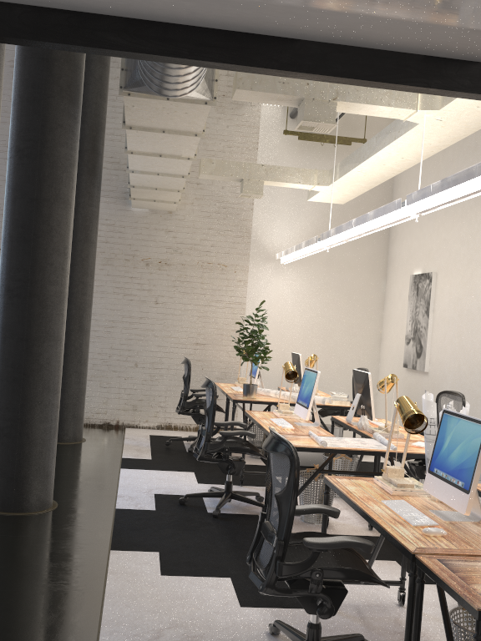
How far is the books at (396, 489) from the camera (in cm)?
398.8
